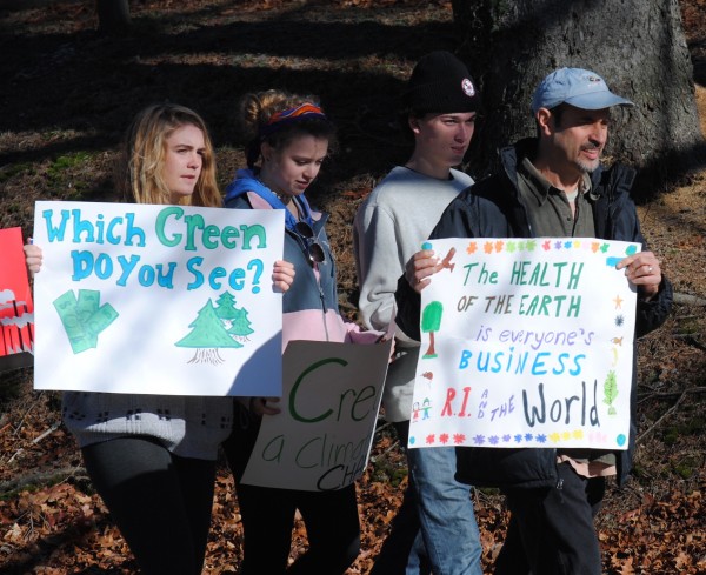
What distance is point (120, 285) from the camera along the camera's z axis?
8062 millimetres

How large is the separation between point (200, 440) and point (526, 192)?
1.39 meters

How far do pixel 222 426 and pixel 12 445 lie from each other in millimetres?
6766

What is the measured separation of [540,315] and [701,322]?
6626 mm

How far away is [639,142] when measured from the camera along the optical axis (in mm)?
15766

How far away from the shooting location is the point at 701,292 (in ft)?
47.6

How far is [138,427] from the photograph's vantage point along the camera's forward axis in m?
7.80

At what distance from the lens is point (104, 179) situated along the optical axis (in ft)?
63.2

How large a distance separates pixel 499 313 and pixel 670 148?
28.3ft

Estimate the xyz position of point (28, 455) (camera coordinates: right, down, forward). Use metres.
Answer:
(-1.97, 1.02, 14.38)

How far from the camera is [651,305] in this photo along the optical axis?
25.0ft

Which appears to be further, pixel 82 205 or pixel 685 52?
pixel 685 52

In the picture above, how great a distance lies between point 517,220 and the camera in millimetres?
7656

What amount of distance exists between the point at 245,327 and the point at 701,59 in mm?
12158

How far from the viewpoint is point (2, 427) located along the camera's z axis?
14945mm

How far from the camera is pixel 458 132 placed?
29.4 ft

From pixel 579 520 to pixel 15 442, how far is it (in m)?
7.61

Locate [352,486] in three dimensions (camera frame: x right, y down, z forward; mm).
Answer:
(-2, 740, 8828)

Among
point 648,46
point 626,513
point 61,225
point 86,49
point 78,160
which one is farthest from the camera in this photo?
point 86,49

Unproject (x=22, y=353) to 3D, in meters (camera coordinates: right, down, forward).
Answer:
(-1.24, 0.25, 8.87)

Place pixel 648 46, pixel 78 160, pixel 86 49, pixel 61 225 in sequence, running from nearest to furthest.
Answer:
pixel 61 225
pixel 648 46
pixel 78 160
pixel 86 49

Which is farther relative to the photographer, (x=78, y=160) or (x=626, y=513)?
(x=78, y=160)

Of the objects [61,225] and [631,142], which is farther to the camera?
[631,142]
